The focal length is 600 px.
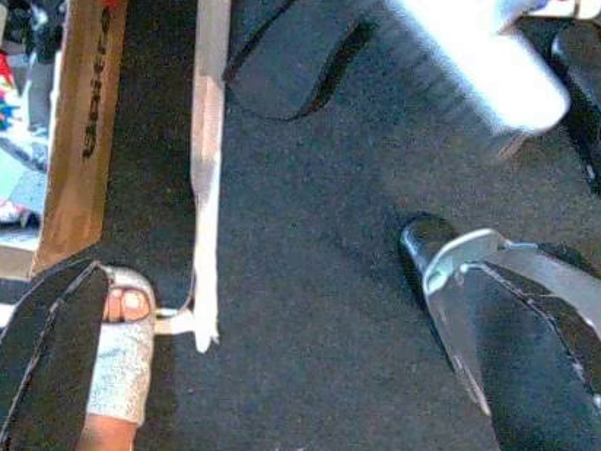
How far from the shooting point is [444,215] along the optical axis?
2.218 feet

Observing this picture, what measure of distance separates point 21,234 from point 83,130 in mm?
140

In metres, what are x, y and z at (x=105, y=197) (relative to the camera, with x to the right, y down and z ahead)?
(-0.221, -0.032, 0.656)

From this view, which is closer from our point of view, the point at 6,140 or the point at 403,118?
the point at 6,140

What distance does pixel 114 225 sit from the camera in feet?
2.18

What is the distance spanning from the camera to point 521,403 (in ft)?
0.31

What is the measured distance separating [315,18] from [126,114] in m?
0.23

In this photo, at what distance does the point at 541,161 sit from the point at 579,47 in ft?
0.40

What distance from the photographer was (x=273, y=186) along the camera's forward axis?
2.178ft

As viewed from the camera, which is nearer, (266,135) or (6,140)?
(6,140)

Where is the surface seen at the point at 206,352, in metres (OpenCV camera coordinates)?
(-0.111, 0.147, 0.695)

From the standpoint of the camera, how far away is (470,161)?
0.67 m

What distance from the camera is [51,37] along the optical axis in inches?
21.12

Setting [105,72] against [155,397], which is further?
[155,397]

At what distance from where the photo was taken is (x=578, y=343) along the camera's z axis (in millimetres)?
83

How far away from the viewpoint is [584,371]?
79mm

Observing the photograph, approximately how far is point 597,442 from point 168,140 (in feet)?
2.02

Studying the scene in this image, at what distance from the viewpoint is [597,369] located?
0.260 ft

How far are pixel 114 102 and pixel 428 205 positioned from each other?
0.36 meters

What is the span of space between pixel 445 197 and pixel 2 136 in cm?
47.3

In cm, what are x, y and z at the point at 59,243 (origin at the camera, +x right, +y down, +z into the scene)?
(-22.0, 1.5, 52.5)
